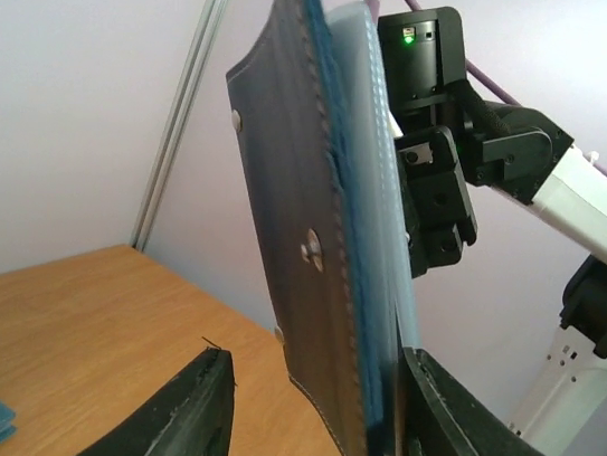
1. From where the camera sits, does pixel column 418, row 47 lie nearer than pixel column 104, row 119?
Yes.
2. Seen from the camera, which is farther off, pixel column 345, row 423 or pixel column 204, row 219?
Pixel column 204, row 219.
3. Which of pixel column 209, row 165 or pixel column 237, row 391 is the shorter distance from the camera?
Pixel column 237, row 391.
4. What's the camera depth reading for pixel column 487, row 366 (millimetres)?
787 millimetres.
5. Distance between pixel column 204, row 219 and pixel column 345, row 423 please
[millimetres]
870 millimetres.
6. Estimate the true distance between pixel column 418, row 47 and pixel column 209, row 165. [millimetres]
700 millimetres.
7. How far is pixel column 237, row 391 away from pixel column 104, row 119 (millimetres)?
513 millimetres.
